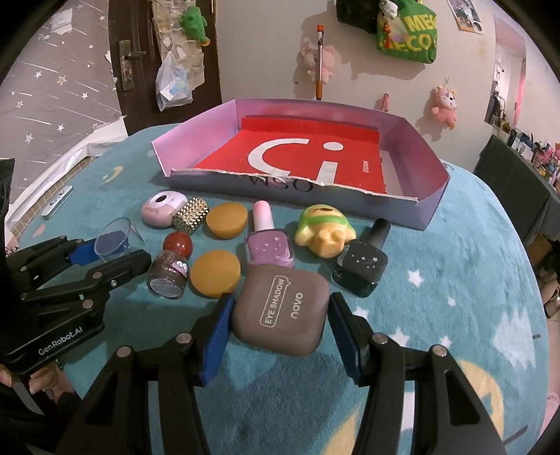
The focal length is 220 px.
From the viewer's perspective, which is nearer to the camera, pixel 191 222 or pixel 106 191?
pixel 191 222

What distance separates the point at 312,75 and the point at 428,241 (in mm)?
1145

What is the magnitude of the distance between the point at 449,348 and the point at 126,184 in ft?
1.47

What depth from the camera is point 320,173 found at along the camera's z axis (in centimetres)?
25.8

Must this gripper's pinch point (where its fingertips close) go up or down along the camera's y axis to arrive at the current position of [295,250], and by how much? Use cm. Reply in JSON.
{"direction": "up", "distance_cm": 3.0}

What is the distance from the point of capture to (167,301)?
14.5 cm

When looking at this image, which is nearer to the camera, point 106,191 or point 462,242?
point 462,242

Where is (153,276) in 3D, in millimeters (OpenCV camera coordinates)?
(-89, 23, 130)

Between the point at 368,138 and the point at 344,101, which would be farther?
the point at 344,101

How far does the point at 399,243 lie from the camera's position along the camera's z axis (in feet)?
0.59

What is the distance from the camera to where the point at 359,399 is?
0.10m

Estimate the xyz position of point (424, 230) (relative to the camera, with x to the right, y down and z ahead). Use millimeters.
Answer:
(151, -13, 189)

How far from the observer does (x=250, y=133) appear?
1.176 feet

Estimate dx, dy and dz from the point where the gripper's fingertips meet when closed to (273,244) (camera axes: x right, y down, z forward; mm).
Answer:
(-6, -35, 29)

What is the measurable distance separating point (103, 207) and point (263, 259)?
27.6 centimetres

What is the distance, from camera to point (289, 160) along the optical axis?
0.927 ft

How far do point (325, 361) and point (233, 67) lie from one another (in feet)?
5.07

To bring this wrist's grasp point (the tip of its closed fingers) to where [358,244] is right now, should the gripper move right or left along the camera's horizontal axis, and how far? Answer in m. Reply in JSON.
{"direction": "right", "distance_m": 0.057}

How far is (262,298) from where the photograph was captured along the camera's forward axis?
10.7cm

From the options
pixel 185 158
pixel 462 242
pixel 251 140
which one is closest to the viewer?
pixel 462 242

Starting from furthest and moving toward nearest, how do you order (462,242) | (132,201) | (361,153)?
(361,153)
(132,201)
(462,242)

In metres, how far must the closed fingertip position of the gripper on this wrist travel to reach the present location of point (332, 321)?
0.04

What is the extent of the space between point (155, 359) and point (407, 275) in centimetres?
18.1

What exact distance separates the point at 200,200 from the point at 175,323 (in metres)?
0.12

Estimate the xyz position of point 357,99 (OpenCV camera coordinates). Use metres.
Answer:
(0.447, -0.830, 0.987)

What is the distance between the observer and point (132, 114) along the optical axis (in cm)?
64.1

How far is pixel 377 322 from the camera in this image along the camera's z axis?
0.13 metres
